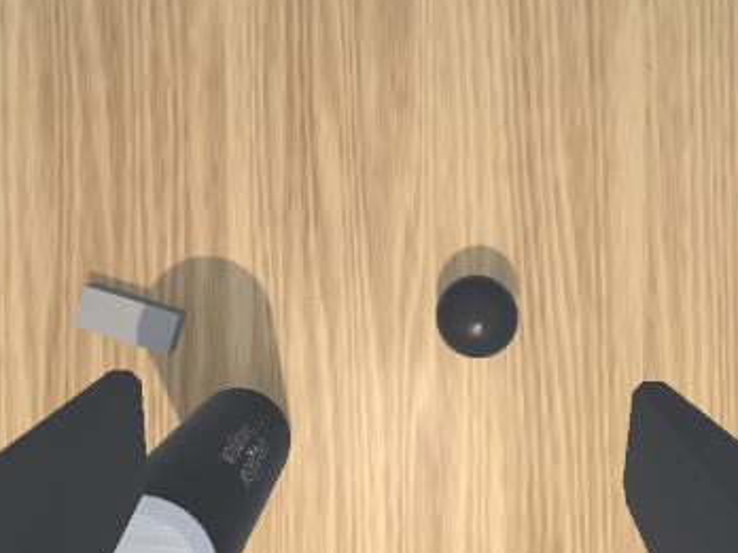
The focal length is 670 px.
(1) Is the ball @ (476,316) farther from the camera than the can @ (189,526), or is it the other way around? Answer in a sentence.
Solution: That's the ball.
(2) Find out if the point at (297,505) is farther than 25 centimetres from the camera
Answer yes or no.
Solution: Yes.
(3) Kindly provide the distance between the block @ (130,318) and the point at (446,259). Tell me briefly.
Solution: Just about 16.2 centimetres.
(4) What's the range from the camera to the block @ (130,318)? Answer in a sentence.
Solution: The block @ (130,318) sits about 34.4 centimetres away.
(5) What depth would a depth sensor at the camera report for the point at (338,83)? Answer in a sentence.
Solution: The depth is 33.6 centimetres.
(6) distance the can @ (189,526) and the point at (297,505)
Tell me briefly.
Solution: About 14.2 centimetres apart.
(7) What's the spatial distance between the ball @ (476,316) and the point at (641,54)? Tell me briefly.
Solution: ~15.9 centimetres
